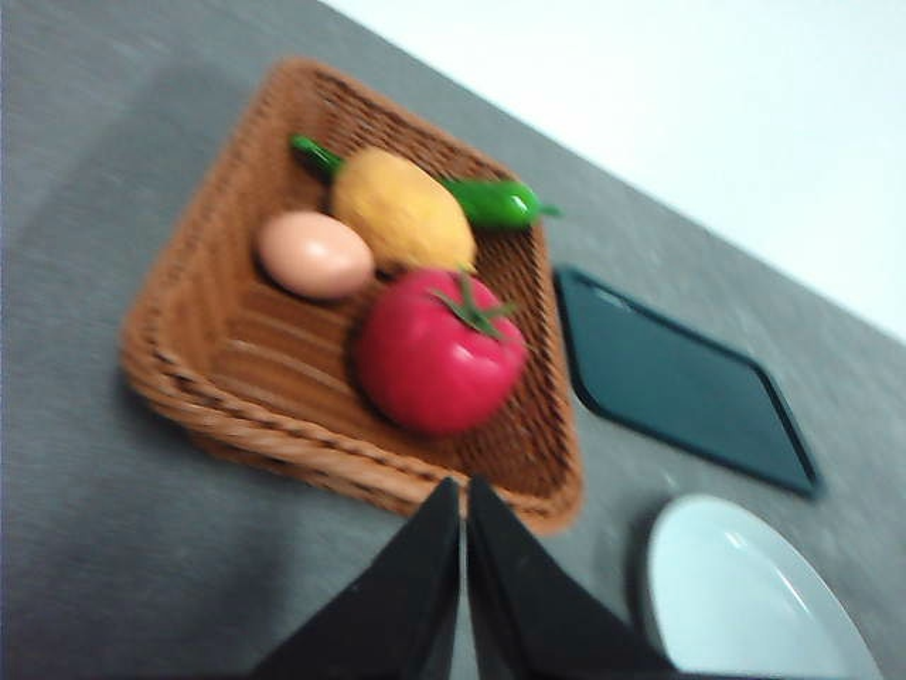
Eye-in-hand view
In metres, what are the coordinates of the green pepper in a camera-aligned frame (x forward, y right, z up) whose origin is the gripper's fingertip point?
(0.293, 0.019, 0.120)
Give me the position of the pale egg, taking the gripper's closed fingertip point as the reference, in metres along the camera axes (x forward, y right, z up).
(0.195, -0.075, 0.073)
